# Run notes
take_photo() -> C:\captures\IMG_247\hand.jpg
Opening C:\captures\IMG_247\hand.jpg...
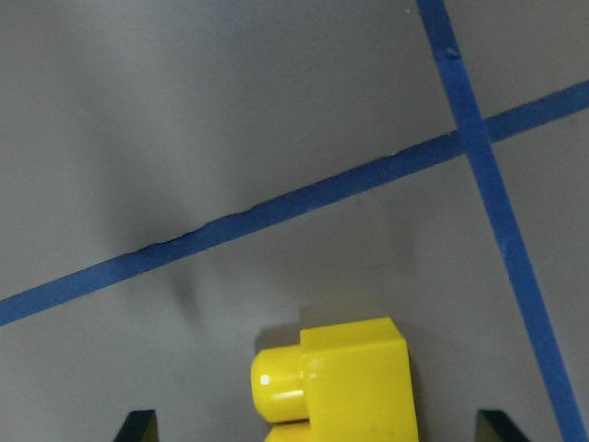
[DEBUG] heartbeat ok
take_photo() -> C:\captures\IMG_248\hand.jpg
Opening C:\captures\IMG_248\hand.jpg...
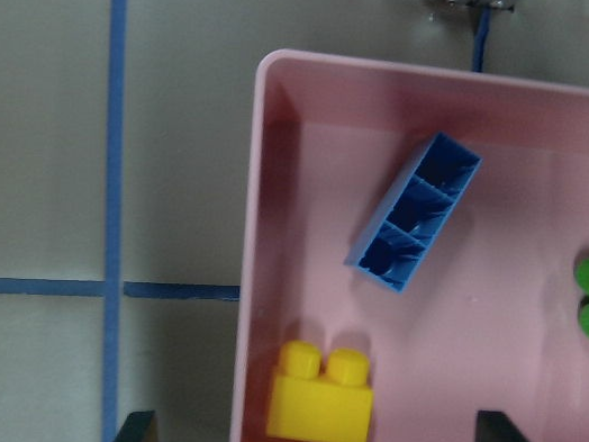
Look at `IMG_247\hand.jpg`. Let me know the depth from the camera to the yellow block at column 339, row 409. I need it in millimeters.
187mm
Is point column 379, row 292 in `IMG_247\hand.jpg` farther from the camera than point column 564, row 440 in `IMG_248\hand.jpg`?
no
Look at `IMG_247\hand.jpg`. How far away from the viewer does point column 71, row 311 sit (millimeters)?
211mm
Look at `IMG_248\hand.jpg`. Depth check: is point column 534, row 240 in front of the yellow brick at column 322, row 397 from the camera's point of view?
no
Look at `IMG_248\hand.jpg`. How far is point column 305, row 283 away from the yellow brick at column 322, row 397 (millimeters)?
75mm
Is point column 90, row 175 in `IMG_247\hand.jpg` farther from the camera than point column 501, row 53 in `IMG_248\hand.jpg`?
no
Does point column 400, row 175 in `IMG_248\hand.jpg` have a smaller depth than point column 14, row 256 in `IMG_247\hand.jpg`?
no
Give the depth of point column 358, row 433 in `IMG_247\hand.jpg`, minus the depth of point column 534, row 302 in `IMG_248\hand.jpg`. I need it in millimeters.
-187mm
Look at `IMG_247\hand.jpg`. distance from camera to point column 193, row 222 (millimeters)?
209mm
